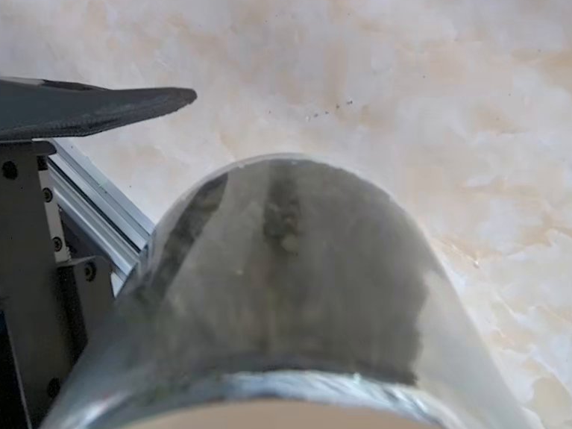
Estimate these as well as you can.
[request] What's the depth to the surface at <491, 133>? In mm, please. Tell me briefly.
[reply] The surface at <491, 133> appears at a camera distance of 314 millimetres.
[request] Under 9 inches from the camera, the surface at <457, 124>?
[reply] no
